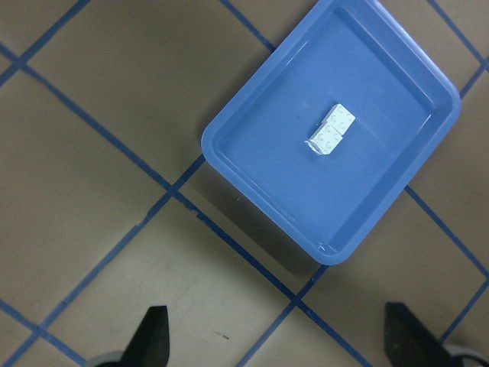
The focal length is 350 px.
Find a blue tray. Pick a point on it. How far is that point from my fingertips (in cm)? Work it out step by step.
Where the fingertips would meet: at (274, 312), depth ≈ 16.0 cm
Blue tray: at (348, 55), depth ≈ 52.0 cm
Ahead = object depth − fingertip depth = 52.0 − 16.0 = 36.0 cm
Right of the fingertips ≈ 13.8 cm
Down from the fingertips ≈ -24.8 cm
Distance = √(ahead² + right² + down²) = √(36.0² + 13.8² + (-24.8)²) = 45.8 cm
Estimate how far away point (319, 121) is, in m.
0.51
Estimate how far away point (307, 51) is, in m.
0.50
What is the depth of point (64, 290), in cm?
44.0
